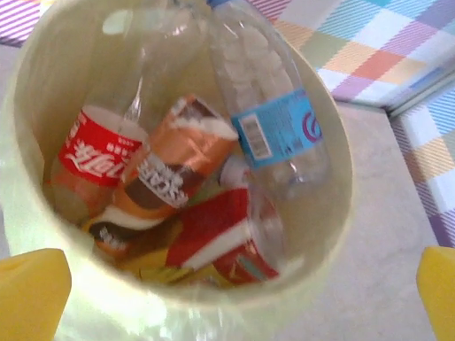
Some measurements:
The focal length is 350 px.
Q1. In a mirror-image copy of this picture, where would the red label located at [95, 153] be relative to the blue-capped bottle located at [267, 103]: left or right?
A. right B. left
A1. A. right

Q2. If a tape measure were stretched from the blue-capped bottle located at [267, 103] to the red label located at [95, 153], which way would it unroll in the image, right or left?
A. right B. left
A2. B. left

